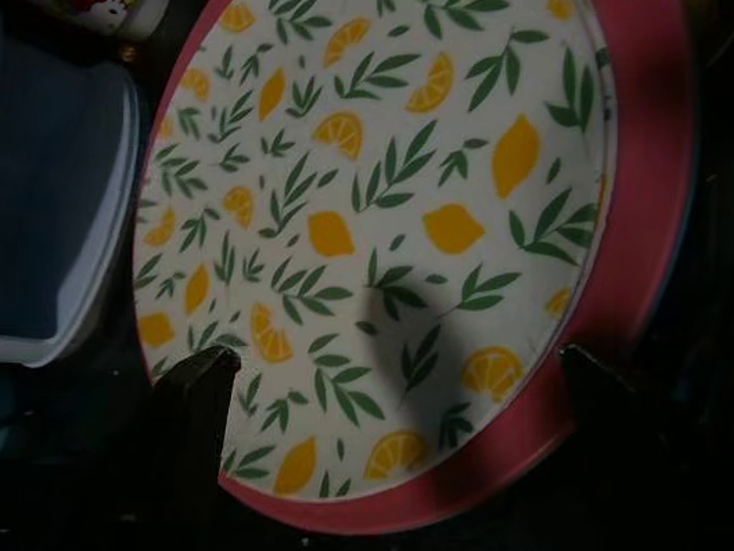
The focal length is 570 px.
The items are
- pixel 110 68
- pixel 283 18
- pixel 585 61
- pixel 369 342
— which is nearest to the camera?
pixel 585 61

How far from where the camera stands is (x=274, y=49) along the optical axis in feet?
0.702

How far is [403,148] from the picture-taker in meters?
0.163

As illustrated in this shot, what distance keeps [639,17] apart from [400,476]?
0.116 m

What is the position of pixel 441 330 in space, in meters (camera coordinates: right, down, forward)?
(0.019, 0.014, 0.140)

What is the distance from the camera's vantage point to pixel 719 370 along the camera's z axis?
0.109 meters

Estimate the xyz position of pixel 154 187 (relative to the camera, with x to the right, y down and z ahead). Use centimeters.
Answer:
(-9.6, -4.0, 25.0)

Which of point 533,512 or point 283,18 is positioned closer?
point 533,512

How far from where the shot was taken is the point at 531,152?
0.131 meters

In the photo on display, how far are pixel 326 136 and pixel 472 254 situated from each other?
0.249 feet

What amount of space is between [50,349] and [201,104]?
219 mm

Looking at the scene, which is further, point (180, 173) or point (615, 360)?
point (180, 173)

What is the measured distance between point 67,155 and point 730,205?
37.7 cm

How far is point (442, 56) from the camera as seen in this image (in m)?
0.158

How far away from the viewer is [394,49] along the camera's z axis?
172 mm

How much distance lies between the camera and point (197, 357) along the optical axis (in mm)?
100

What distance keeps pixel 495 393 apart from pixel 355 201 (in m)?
0.075

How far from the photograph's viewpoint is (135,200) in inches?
13.17

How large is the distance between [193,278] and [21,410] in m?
0.298

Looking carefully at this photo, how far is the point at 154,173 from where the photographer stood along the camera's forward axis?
0.823ft

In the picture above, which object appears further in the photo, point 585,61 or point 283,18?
point 283,18

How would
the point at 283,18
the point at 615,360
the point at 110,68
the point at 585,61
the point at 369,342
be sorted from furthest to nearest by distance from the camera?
the point at 110,68 > the point at 283,18 > the point at 369,342 > the point at 585,61 > the point at 615,360

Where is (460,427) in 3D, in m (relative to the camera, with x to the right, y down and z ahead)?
(0.022, 0.035, 0.131)
